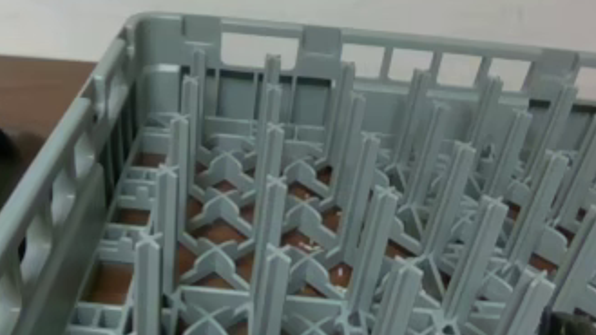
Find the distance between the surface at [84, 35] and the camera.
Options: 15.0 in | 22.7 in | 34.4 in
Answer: 22.7 in
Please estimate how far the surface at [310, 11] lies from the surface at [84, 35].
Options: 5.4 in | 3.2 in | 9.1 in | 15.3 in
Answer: 9.1 in
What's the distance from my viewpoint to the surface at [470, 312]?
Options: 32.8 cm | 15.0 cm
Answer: 32.8 cm
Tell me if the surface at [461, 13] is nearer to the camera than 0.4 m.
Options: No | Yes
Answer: No
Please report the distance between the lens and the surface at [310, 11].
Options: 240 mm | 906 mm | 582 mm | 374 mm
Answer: 582 mm
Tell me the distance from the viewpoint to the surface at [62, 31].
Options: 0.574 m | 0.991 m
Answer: 0.574 m
